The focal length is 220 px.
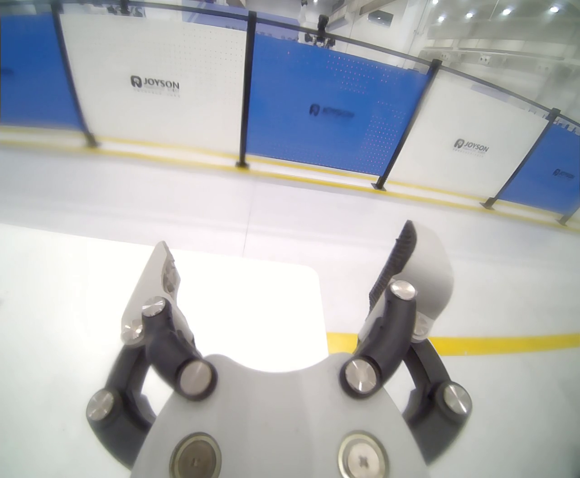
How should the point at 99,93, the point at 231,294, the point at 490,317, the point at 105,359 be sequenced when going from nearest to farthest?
the point at 105,359 < the point at 231,294 < the point at 490,317 < the point at 99,93

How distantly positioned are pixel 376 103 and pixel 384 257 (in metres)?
1.317

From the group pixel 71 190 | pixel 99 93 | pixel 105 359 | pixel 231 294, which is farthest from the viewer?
pixel 99 93

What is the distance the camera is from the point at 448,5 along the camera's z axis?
142.4 centimetres

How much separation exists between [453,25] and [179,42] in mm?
2105

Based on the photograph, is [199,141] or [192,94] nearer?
[192,94]

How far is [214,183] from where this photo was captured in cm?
179.4

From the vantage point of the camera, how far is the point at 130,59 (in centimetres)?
159.7

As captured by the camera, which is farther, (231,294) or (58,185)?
(58,185)

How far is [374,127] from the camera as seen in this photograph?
1.934m

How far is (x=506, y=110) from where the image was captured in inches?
71.39

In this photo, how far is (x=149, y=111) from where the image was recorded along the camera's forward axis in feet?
6.094

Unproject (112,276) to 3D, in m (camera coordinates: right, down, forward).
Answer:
(-0.321, 0.084, 0.396)

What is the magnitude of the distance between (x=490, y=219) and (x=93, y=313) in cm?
303.7

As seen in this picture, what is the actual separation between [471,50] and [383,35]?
28.83 inches

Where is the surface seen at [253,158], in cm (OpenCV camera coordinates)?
(-29.9, -71.0, 211.8)

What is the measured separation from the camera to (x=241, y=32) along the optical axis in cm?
151.3

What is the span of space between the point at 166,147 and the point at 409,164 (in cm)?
241.6

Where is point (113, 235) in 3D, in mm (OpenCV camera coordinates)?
(-1008, 26, 1259)

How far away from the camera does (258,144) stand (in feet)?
6.672

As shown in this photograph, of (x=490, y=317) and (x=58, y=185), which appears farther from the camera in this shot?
(x=58, y=185)

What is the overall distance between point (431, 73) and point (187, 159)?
86.72 inches

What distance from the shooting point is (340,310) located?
1130 mm
